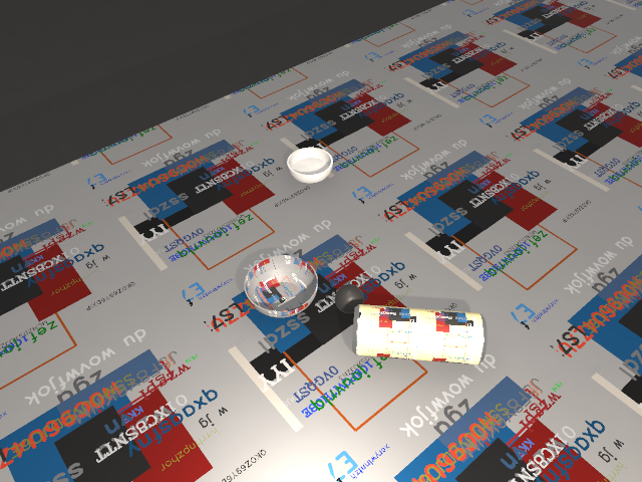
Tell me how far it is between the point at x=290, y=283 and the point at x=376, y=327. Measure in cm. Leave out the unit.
14.4
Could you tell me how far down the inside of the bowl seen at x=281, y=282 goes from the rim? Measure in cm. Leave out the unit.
2.8
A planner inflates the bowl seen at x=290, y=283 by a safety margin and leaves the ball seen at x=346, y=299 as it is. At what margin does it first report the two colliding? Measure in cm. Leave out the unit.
2.1
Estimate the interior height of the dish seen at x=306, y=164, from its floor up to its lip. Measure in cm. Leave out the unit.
1.4
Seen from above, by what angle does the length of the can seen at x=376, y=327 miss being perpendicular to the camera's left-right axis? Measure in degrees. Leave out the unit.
83
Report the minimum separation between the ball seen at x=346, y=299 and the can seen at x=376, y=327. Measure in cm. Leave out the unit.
0.9
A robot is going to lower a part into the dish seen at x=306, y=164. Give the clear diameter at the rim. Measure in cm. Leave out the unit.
6.0
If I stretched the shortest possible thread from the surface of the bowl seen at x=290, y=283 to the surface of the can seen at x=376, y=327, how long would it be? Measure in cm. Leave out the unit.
4.9
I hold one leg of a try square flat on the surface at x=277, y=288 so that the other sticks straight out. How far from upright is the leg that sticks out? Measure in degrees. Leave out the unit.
1
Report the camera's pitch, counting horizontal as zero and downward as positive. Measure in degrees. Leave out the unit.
46
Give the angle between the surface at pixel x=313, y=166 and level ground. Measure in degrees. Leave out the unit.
0
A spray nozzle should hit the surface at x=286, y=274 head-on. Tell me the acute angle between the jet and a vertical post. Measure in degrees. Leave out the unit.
46
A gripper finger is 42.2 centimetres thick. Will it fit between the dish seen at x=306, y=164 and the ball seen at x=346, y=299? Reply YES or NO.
NO
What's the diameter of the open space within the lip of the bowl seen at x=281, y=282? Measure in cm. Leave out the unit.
8.1
